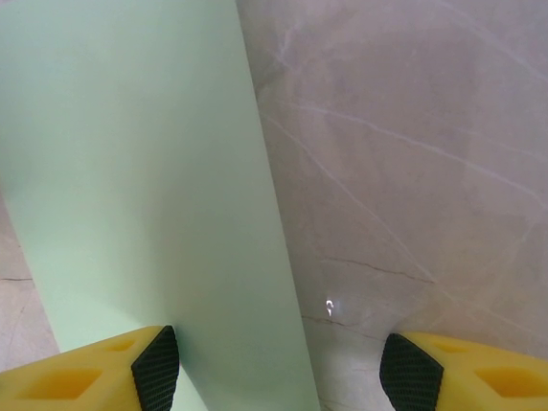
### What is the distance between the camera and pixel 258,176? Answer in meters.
About 0.085 m.

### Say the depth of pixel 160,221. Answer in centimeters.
Approximately 9.6 cm.

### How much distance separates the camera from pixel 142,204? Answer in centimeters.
Pixel 142,204 sits about 9.6 cm away.

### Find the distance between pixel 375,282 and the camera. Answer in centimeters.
Roughly 8.4 cm.

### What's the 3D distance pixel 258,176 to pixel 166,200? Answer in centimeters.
roughly 2.5 cm

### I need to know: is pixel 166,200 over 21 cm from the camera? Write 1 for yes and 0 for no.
0

